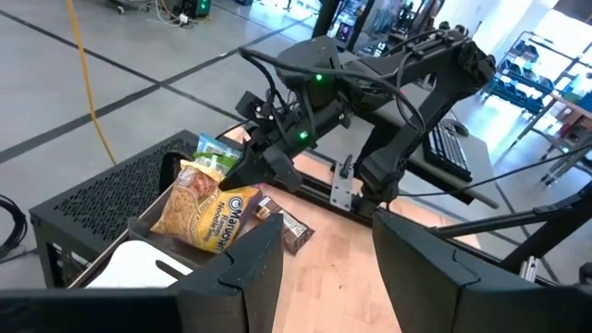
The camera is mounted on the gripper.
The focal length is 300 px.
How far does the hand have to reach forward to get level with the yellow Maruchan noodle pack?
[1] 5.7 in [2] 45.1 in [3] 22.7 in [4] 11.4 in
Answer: 4
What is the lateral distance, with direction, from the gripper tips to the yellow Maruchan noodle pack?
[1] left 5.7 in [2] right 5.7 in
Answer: 1
